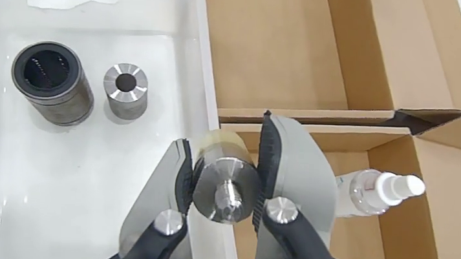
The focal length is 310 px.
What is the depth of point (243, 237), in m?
0.318
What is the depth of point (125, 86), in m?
0.285
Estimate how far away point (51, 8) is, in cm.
29.0
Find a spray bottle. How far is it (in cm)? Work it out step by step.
Location: (376, 192)
Edges: (379, 171), (380, 215)
Size in pixels = sqrt((380 - 379)**2 + (215 - 171)**2) = 44 px
True size ~ 3.7 cm
Depth = focal length * true size / size in pixels = 310 * 3.7 / 44 = 26.1 cm
